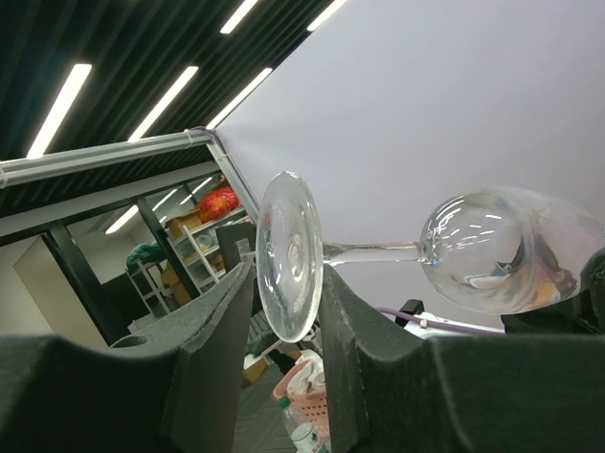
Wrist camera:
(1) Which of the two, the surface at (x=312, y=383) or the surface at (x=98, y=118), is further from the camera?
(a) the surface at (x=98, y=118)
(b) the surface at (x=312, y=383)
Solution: (a)
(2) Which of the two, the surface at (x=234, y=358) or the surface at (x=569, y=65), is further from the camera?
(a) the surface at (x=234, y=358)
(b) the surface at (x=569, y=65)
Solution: (b)
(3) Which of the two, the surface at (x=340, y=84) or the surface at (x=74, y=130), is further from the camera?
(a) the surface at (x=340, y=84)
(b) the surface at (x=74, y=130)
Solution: (b)
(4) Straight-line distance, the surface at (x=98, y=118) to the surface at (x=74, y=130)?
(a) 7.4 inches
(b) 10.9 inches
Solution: (a)
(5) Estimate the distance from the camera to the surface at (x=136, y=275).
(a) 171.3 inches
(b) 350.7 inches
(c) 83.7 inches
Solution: (a)
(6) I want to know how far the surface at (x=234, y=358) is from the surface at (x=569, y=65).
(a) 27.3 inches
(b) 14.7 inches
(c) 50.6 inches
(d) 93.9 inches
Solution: (a)
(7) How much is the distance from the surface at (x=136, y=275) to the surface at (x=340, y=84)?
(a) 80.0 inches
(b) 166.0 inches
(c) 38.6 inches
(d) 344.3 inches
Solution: (b)
